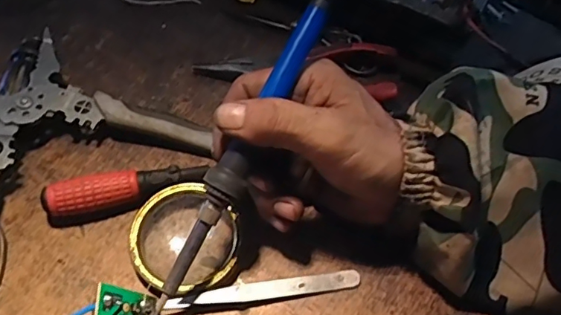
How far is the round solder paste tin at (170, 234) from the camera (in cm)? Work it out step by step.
Opposite edges: (183, 182), (183, 294)
Physical size across the line of sight ≈ 6.9 cm
Size in pixels = 294 - 182 = 112 px
Focal length ≈ 520 px
Depth = focal length · physical size / size in pixels = 520 · 6.9 / 112 = 32.0 cm
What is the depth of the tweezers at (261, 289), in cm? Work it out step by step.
Opposite edges: (166, 302), (360, 278)
Physical size across the line of sight ≈ 11.5 cm
Size in pixels = √((360 - 166)² + (302 - 278)²) = 195 px
Depth = focal length · physical size / size in pixels = 520 · 11.5 / 195 = 30.7 cm
